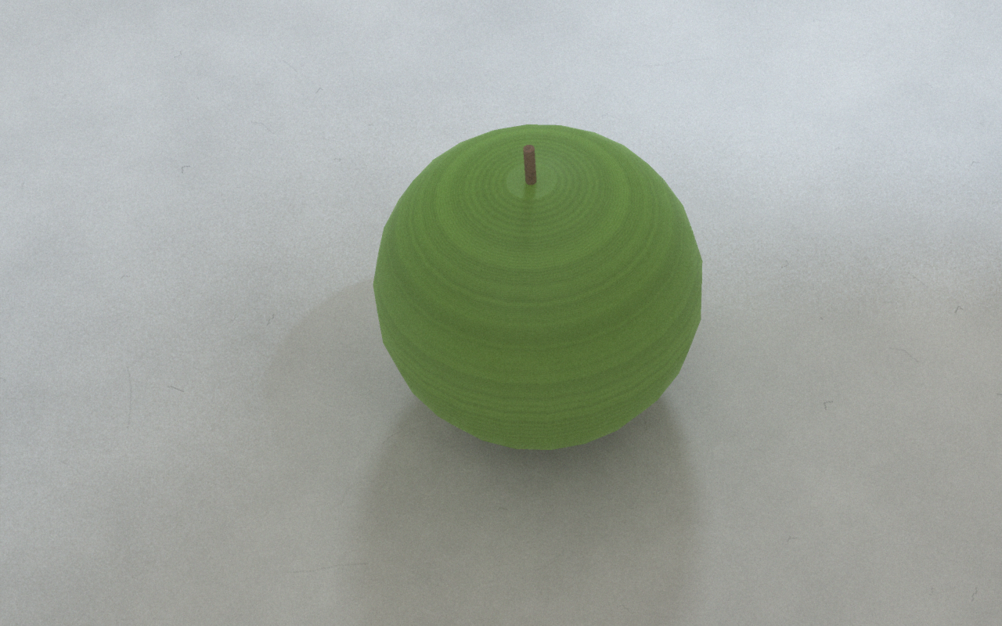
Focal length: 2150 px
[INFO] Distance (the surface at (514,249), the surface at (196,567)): 10.9 centimetres
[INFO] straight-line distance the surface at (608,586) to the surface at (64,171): 20.1 centimetres
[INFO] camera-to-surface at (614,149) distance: 49.3 centimetres
